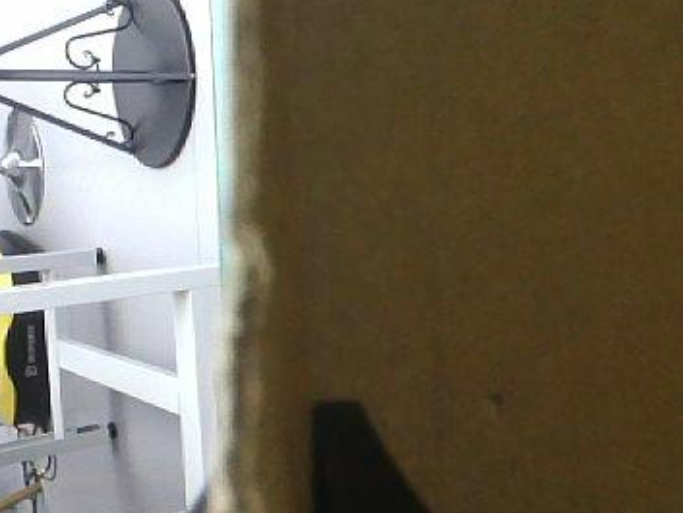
the spot at pixel column 111, row 372 distance from viewpoint	324.9 cm
dist the spot at pixel column 343, row 486 to the spot at pixel column 149, row 165	334.3 cm
depth to the spot at pixel column 149, row 165	335.0 cm
